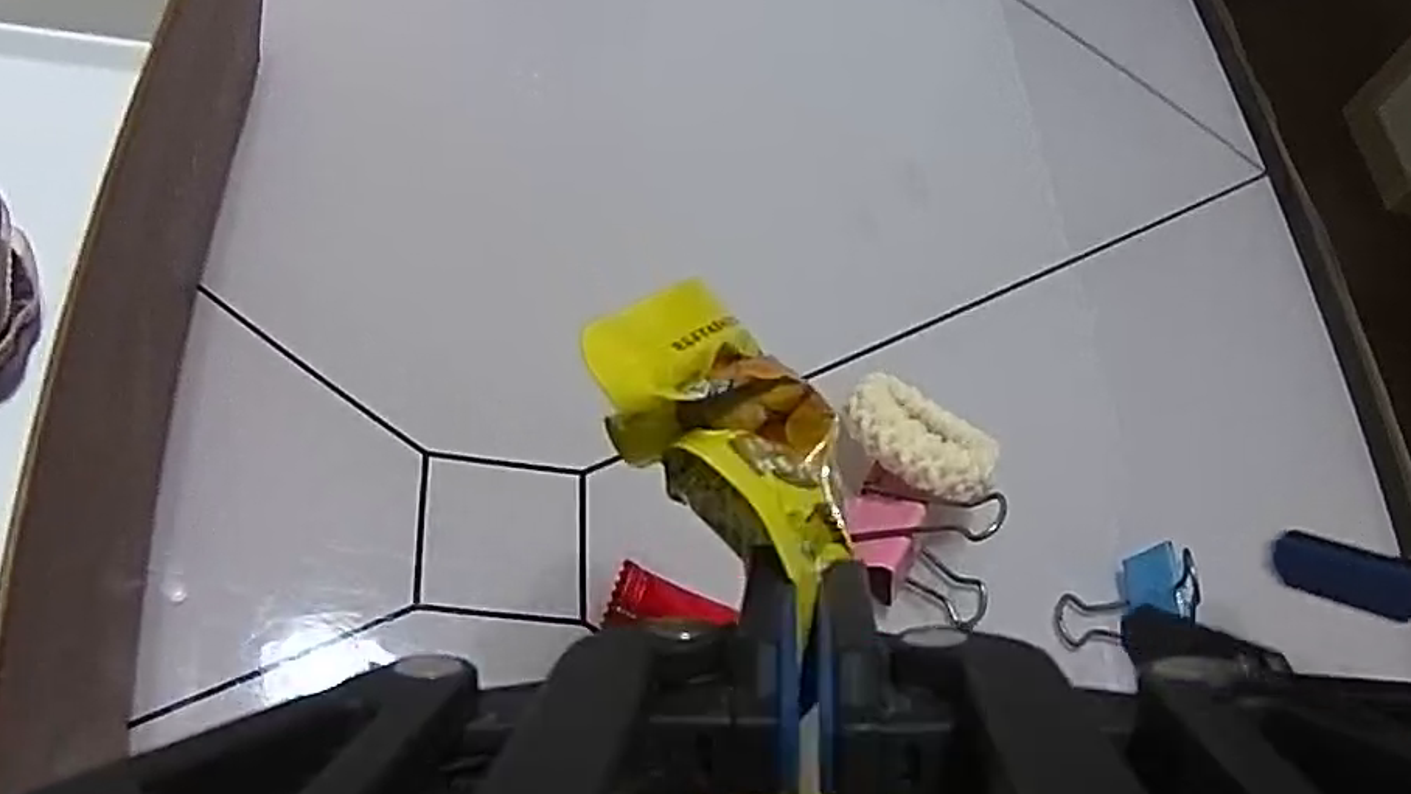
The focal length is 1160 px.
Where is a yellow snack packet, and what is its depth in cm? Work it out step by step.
Location: (701, 400)
Edges: (678, 499), (797, 377)
Apparent size = √((797 - 678)² + (499 - 377)²) = 170 px
Real size ≈ 2.4 cm
Depth = focal length × real size / apparent size = 1160 × 2.4 / 170 = 16.4 cm
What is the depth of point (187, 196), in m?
0.253
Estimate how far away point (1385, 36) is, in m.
2.625
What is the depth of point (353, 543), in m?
0.277
